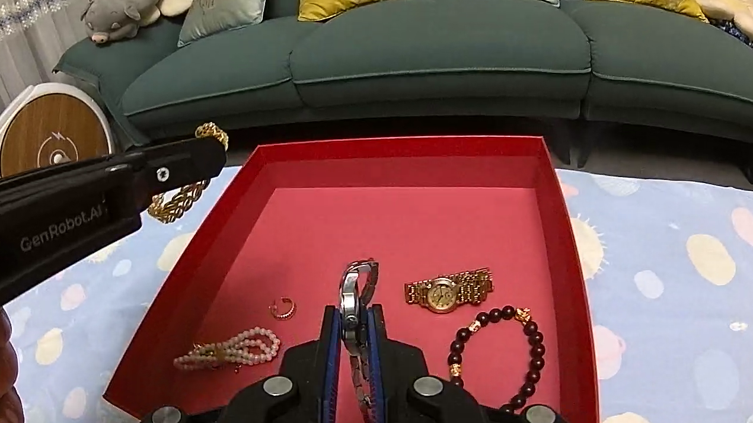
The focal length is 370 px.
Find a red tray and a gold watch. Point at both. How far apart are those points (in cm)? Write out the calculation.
Red tray: at (426, 206), depth: about 28.2 cm
Gold watch: at (442, 294), depth: about 21.0 cm
Offset across the image: about 5.5 cm
Depth offset = 28.2 - 21.0 = 7.2 cm
Straight-line distance = sqrt(offset across the image^2 + depth offset^2) = sqrt(5.5^2 + 7.2^2) = 9.1 cm
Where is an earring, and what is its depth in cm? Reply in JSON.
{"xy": [287, 302], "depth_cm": 24.0}
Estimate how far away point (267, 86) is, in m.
0.865
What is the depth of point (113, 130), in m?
1.134
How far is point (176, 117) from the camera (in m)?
1.011
